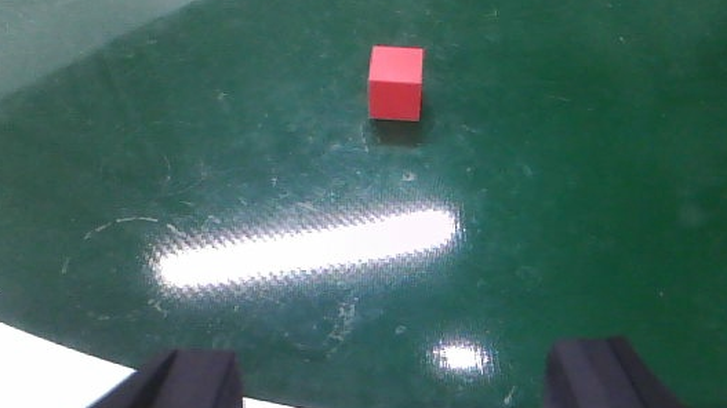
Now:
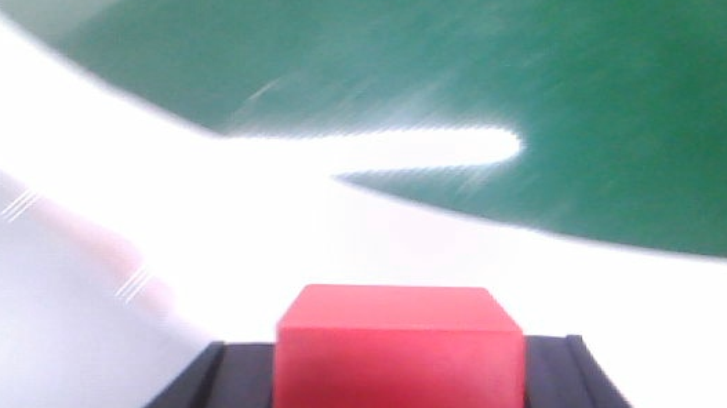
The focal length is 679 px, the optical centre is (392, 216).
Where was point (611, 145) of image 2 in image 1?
[499, 269]
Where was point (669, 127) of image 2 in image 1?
[560, 246]
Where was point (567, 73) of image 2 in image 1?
[451, 189]
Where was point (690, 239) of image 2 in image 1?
hidden
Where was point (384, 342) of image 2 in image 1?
out of view
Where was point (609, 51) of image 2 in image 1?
[494, 162]
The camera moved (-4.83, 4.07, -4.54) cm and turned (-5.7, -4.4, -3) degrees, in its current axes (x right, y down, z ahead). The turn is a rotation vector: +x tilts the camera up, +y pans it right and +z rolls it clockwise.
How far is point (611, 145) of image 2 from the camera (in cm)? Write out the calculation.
Match in image 1: (499, 269)
Lens distortion: small
With the camera's turn undone = (499, 269) rotated by (5.7, 4.4, 3) degrees = (552, 209)
Shift in y = 209 − 145 = 64 px
Pixels from centre = 209 − 216 = -7 px
Depth = (focal length × move down − pixels from centre × move ahead) / shift = (679 × 4.07 − (-7) × (-4.54)) / 64 = (2763.53 − 31.78) / 64 = 2731.75 / 64 = 42.7 cm
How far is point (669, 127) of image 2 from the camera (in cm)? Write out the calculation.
Match in image 1: (560, 246)
Lens distortion: small
With the camera's turn undone = (560, 246) rotated by (5.7, 4.4, 3) degrees = (616, 189)
Shift in y = 189 − 127 = 62 px
Pixels from centre = 189 − 216 = -27 px
Depth = (focal length × move down − pixels from centre × move ahead) / shift = (679 × 4.07 − (-27) × (-4.54)) / 62 = (2763.53 − 122.58) / 62 = 2640.95 / 62 = 42.6 cm
